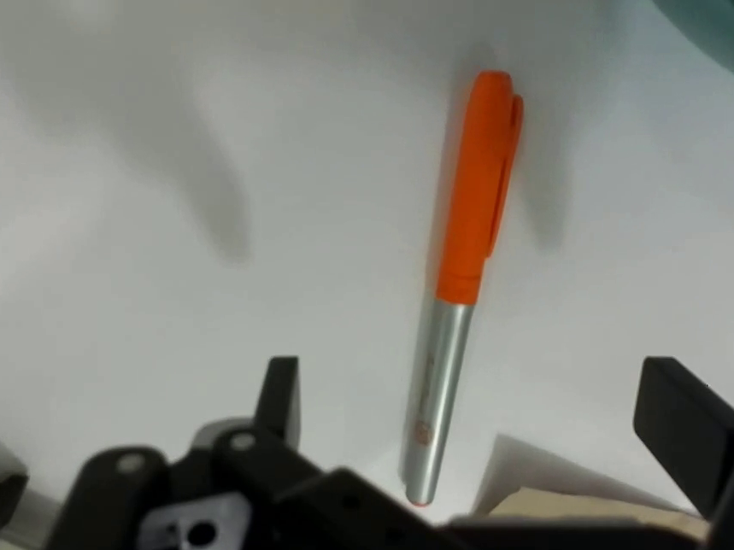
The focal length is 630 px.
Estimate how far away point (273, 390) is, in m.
0.14
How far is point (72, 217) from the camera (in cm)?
18.2
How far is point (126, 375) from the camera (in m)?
0.20
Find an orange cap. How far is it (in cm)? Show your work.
Pixel: (493, 114)
Endpoints: (460, 303), (502, 72)
Size in pixels = sqrt((502 - 460)**2 + (303 - 72)**2) = 235 px
True size ~ 6.5 cm
Distance from the camera = focal length * true size / size in pixels = 630 * 6.5 / 235 = 17.4 cm
